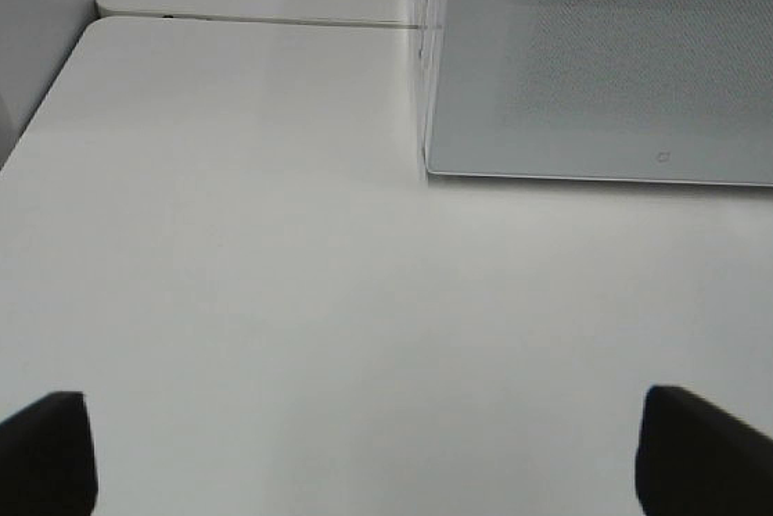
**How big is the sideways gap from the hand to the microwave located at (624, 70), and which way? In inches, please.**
6.9 inches to the right

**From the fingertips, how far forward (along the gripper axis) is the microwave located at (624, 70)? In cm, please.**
36.8 centimetres

